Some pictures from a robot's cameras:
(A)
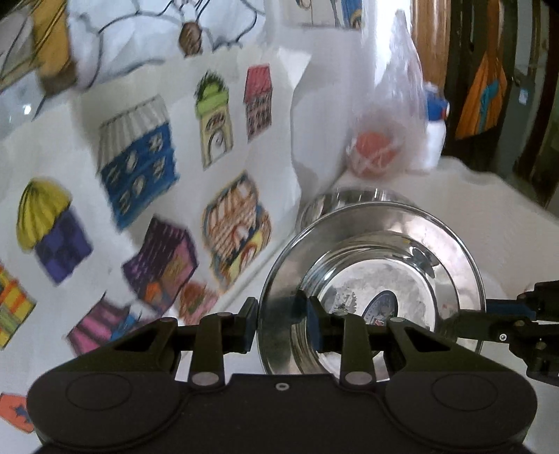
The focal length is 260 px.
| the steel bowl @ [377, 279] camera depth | 17cm |
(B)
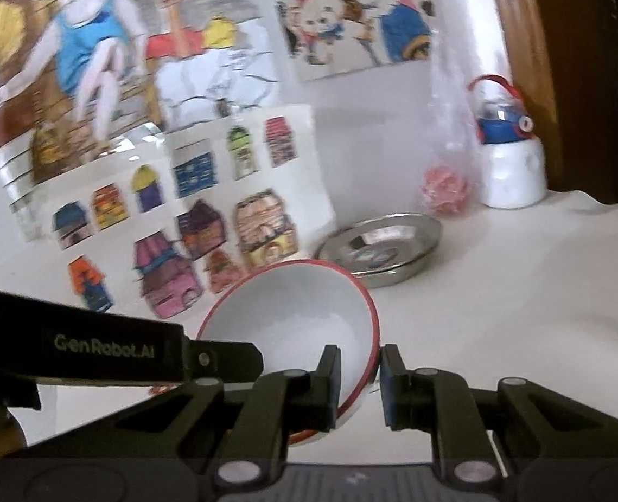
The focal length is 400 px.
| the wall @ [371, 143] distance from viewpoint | 57cm |
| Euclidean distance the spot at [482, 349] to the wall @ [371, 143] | 36cm |
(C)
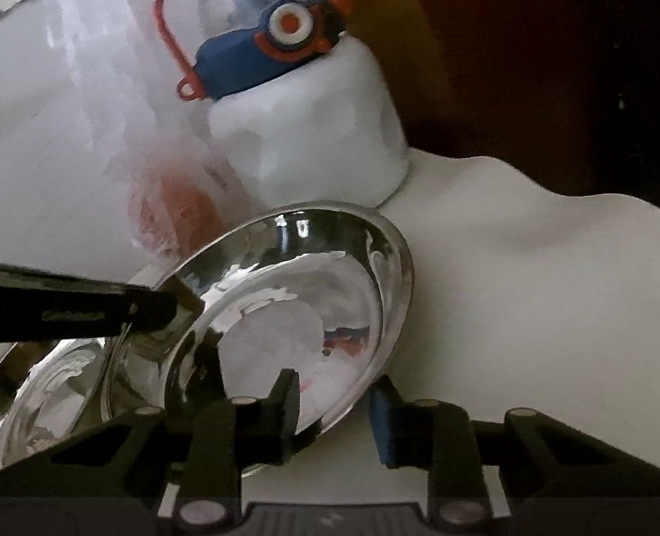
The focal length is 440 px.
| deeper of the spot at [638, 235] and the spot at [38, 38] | The spot at [38, 38] |
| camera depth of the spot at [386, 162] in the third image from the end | 37cm |
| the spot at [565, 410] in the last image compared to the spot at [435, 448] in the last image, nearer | The spot at [435, 448] in the last image |
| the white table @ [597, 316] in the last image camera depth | 16cm |
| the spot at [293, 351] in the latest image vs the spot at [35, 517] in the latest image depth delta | 14cm |
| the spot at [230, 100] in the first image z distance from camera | 17cm |
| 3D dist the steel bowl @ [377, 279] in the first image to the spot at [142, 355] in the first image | 15cm |
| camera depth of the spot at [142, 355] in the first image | 6cm |
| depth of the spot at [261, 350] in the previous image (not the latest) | 18cm |
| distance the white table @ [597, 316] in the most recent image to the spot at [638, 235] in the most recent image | 5cm |
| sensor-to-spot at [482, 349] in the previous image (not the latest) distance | 31cm |
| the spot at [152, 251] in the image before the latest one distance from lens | 48cm |
